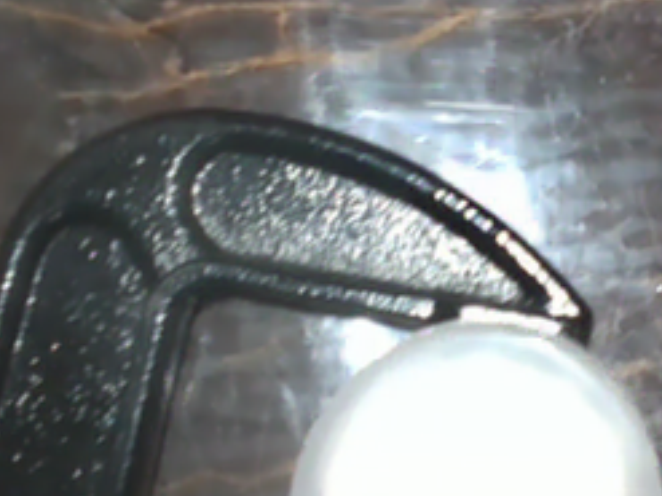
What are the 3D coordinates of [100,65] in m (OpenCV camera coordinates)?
(-0.056, -0.045, 0.313)

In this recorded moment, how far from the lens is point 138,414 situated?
0.288 meters

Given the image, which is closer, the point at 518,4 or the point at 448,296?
the point at 448,296

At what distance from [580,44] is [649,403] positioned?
91 mm

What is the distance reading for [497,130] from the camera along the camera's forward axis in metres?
0.301

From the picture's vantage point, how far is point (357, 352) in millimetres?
296

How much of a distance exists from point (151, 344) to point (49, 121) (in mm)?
64

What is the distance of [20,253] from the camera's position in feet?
0.970

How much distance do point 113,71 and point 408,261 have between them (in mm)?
90

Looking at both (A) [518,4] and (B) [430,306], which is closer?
(B) [430,306]

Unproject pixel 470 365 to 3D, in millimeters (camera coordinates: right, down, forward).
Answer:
(25, 21, 217)

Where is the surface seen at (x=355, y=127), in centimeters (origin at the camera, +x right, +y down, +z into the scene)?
(0.6, -3.0, 30.5)

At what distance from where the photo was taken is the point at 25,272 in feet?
0.968

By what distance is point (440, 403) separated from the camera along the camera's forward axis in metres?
0.216

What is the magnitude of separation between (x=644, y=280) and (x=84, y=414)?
137 millimetres

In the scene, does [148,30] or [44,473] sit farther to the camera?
[148,30]

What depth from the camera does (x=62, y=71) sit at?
314 millimetres

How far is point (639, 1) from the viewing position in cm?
30.1

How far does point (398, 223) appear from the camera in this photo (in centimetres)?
28.6

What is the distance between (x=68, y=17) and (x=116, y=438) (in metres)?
0.106

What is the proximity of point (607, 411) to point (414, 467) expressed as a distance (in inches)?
1.41
